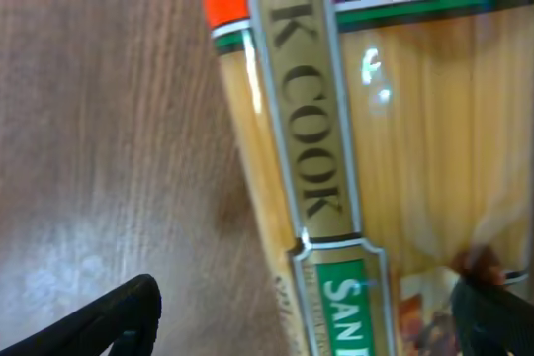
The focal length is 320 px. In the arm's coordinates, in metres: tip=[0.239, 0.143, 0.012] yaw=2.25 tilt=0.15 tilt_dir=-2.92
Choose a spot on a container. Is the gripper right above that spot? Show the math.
Container: pixel (380, 88)
Spot straight below the gripper: (310, 292)
Gap right in the picture ≈ 0.014 m
Gap up in the picture ≈ 0.059 m
Picture right, in the arm's axes = (cos(yaw), sin(yaw)) = (cos(2.25), sin(2.25)) = (-0.628, 0.778)
Picture up, in the arm's axes = (-sin(yaw), cos(yaw)) = (-0.778, -0.628)
Move = gap right * picture right + gap up * picture up = 0.014 * (-0.628, 0.778) + 0.059 * (-0.778, -0.628) = (-0.055, -0.026) m
New position = tip + move = (0.239, 0.143) + (-0.055, -0.026) = (0.184, 0.117) m
Length of the move = sqrt((-0.055)^2 + (-0.026)^2) = 0.061 m
Lined up (within 0.02 m)? 0.061 >= 0.02, so no
